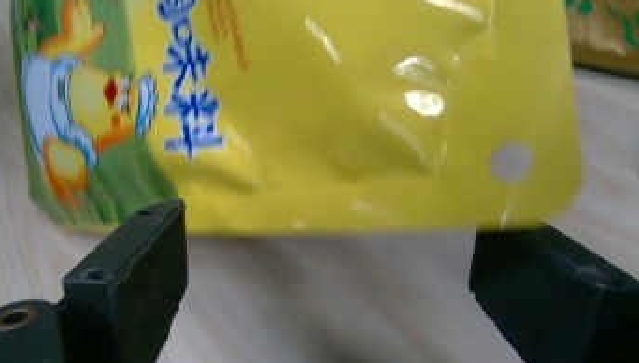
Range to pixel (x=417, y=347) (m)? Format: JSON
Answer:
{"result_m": 0.127}
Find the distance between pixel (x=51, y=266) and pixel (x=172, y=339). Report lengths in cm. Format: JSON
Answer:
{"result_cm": 7.2}
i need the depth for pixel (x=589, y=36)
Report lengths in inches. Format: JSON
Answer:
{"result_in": 7.8}
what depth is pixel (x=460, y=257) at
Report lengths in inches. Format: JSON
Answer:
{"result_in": 5.6}
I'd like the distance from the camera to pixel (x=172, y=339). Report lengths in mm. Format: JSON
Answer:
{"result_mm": 138}
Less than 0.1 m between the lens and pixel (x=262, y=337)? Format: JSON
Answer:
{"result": false}
